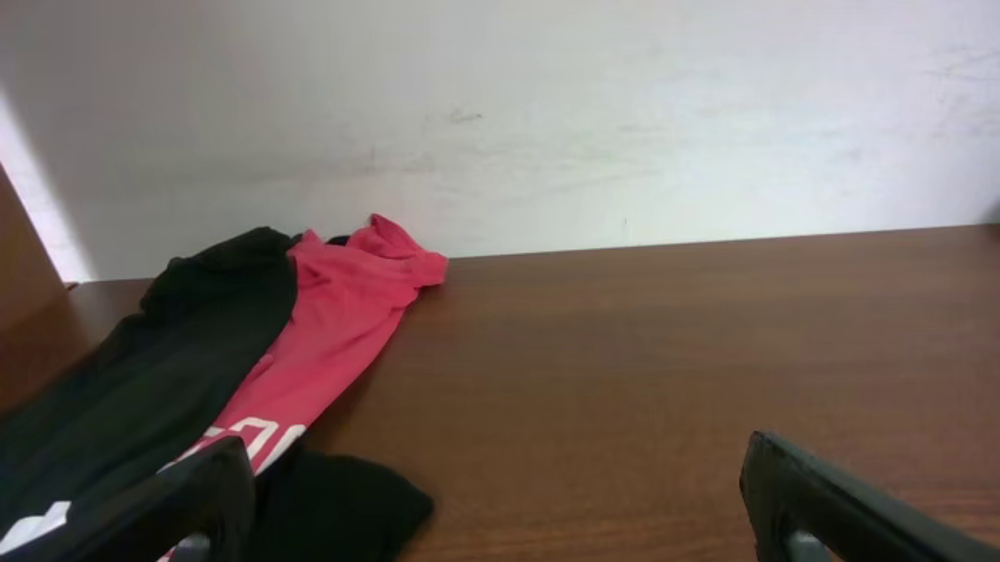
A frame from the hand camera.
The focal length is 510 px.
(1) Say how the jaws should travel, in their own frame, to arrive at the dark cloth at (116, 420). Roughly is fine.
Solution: Left by 0.25 metres / down by 0.15 metres / forward by 0.18 metres
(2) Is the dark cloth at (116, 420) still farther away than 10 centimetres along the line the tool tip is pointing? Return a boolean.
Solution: True
